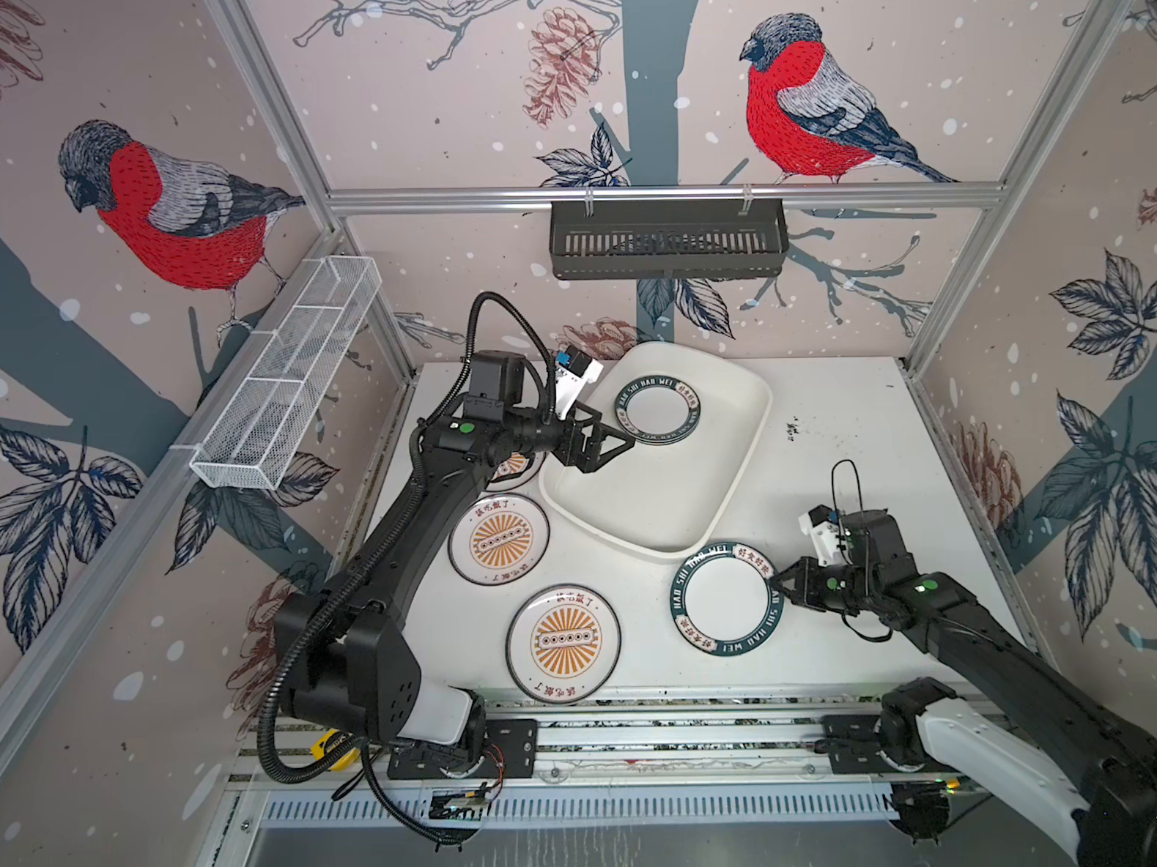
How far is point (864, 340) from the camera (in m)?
1.22
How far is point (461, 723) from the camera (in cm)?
63.7
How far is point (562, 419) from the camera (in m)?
0.70
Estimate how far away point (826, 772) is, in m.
0.74
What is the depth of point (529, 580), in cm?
90.1
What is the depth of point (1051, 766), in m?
0.47
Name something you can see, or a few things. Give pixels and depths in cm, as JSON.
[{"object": "black hanging wire basket", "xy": [620, 244], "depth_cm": 107.0}]
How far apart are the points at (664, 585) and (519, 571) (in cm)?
24.8
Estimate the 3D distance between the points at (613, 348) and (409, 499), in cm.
79.7
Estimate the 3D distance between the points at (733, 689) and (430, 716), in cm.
45.5
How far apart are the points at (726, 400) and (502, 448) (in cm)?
62.8
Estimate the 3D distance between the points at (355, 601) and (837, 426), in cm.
95.7
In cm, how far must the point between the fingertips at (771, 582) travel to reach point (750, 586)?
3.2
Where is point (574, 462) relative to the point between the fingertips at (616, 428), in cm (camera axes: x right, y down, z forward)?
-5.3, 4.2, -8.0
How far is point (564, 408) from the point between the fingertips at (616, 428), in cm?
10.8
